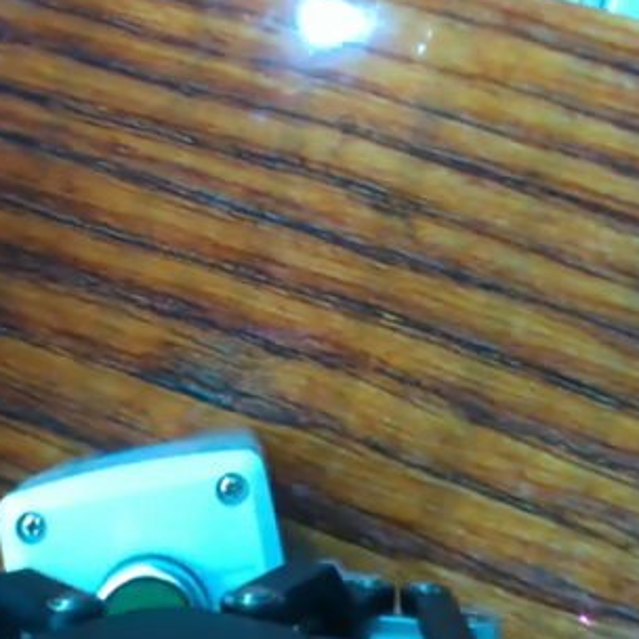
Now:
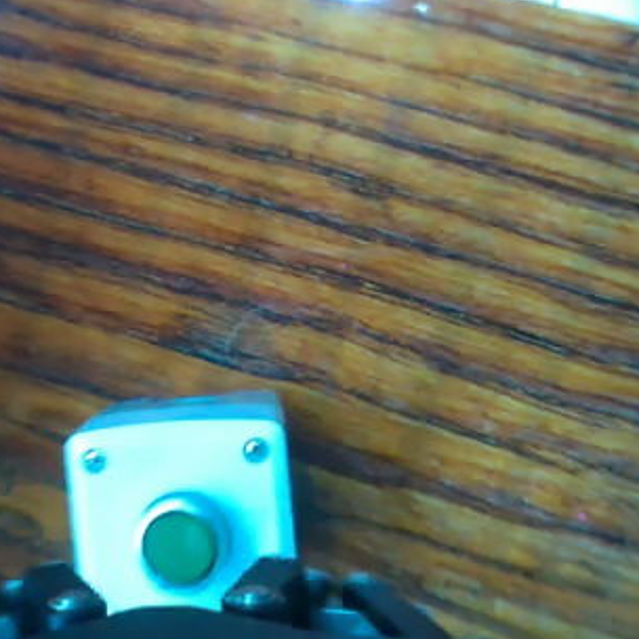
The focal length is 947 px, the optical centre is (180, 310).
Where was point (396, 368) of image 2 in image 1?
[418, 415]
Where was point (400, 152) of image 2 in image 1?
[428, 165]
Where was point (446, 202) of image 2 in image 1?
[480, 224]
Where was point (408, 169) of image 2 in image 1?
[437, 184]
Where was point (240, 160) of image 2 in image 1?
[245, 166]
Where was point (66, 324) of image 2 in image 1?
[31, 349]
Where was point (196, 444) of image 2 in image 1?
[187, 482]
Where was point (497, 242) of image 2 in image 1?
[537, 273]
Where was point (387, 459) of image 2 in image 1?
[406, 524]
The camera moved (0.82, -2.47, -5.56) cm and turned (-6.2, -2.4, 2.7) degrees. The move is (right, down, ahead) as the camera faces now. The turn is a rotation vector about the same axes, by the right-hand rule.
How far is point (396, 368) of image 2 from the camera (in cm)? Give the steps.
Same point in image 1: (418, 415)
Lens distortion: small
Without the rotation = (418, 415) rotated by (6.2, 2.4, -2.7) degrees = (462, 300)
Parallax in y = 300 - 368 = -68 px
Pixels from centre = 300 - 310 = -10 px
Depth = (focal length · move down - pixels from centre · move ahead) / parallax = (947 · (-2.47) - (-10) · (-5.56)) / (-68) = (-2339.09 - 55.6) / (-68) = -2394.69 / (-68) = 35.2 cm
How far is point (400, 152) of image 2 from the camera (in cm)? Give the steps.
Same point in image 1: (428, 165)
Lens distortion: small
Without the rotation = (428, 165) rotated by (6.2, 2.4, -2.7) degrees = (467, 42)
Parallax in y = 42 - 152 = -110 px
Pixels from centre = 42 - 310 = -268 px
Depth = (focal length · move down - pixels from centre · move ahead) / parallax = (947 · (-2.47) - (-268) · (-5.56)) / (-110) = (-2339.09 - 1490.08) / (-110) = -3829.17 / (-110) = 34.8 cm
